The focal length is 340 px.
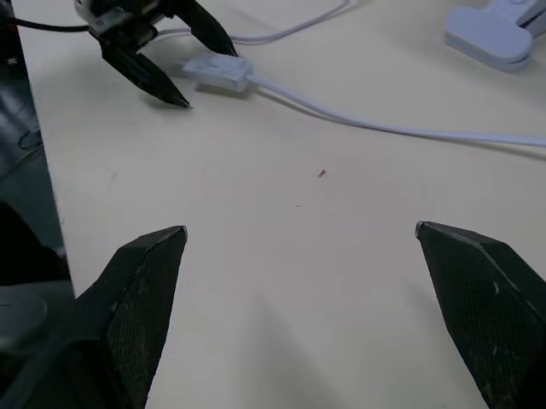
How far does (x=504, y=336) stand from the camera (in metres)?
0.065

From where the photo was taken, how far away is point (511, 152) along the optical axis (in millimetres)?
208

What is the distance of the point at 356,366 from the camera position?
0.145 metres

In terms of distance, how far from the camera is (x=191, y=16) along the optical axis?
0.294m

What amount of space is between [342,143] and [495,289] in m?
0.177

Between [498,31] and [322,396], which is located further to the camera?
[498,31]

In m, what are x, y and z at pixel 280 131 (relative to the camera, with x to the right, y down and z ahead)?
(0.009, -0.054, 0.250)

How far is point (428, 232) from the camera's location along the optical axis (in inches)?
3.84

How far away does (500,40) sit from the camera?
260mm

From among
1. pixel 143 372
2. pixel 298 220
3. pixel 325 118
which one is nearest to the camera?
pixel 143 372

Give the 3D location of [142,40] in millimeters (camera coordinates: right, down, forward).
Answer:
(-103, -134, 272)

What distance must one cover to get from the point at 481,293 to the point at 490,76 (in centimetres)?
25.0

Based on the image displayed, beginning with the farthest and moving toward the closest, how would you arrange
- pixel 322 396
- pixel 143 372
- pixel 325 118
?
pixel 325 118 > pixel 322 396 > pixel 143 372

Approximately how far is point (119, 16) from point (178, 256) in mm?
243

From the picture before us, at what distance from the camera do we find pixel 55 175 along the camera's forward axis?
257 millimetres

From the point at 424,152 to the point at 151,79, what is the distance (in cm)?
20.9

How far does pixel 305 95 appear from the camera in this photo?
271mm

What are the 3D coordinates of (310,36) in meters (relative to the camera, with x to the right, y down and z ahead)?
(0.040, -0.162, 0.321)

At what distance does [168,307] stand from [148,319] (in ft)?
0.045

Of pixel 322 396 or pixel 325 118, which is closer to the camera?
pixel 322 396

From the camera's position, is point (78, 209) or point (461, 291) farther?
point (78, 209)

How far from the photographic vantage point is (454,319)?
0.267 ft

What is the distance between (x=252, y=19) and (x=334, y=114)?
0.177 meters
